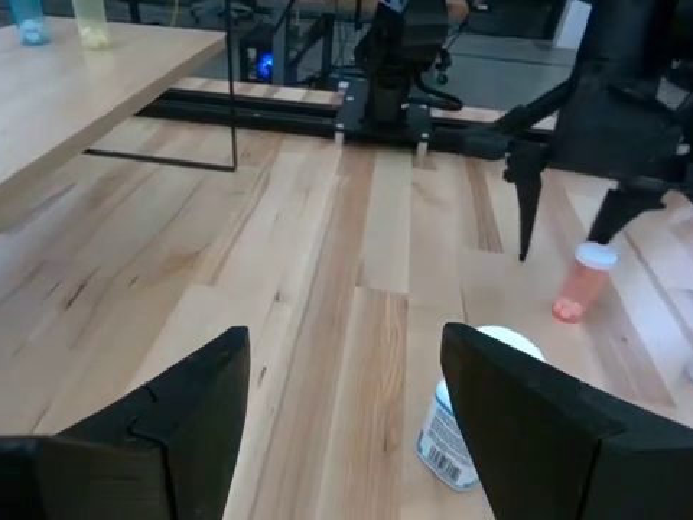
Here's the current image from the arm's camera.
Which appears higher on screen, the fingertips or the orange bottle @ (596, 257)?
the orange bottle @ (596, 257)

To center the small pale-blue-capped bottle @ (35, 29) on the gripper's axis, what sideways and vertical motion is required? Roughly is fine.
229 mm to the left and 107 mm up

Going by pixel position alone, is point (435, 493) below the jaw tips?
yes

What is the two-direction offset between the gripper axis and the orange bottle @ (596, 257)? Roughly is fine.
200 mm to the right and 53 mm down

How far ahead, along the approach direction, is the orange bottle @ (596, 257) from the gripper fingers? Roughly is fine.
217 mm

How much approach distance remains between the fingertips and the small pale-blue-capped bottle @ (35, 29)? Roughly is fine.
324 mm

